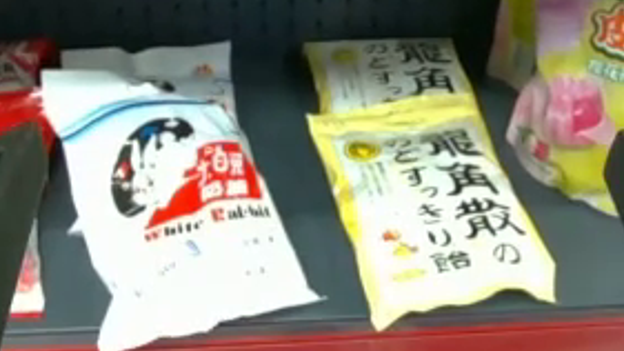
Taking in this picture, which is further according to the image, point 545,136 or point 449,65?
point 449,65

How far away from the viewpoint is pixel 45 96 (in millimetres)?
477

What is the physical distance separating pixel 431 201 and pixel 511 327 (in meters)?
0.096

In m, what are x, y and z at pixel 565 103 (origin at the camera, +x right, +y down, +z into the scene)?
(0.172, -0.049, 0.509)

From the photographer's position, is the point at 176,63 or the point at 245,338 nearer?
the point at 245,338

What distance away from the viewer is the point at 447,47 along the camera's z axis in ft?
2.044

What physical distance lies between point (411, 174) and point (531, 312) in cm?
11.9

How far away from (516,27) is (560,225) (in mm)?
166

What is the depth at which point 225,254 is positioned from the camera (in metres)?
0.434

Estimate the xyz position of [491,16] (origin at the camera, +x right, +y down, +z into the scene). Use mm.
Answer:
(155, -137, 644)

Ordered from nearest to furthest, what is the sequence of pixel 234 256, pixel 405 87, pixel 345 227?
pixel 234 256
pixel 345 227
pixel 405 87

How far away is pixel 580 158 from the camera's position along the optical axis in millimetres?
518

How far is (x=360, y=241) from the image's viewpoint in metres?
0.475

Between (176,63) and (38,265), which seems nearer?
(38,265)

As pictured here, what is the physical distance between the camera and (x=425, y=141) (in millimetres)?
536

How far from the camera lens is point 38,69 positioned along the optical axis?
0.583 meters

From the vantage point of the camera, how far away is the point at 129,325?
410 mm

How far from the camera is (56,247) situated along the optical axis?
0.470 m

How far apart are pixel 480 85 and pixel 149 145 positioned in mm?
297

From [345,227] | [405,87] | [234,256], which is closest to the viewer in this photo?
[234,256]

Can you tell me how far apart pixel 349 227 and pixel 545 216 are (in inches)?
5.69

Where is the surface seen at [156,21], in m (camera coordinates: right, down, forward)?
(-0.131, -0.128, 0.607)

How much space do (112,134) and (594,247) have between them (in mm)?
332
